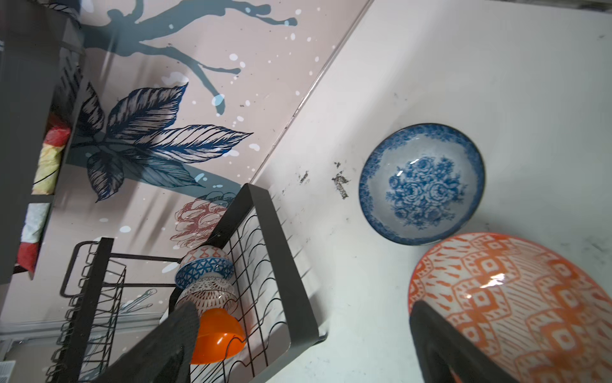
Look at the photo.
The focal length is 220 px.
The way the orange-white patterned bowl seen at (510, 305) must go, vertically in the frame, to land at the blue-white floral bowl seen at (422, 183) is up.
The gripper lines up with the blue-white floral bowl seen at (422, 183) by moving to the right.
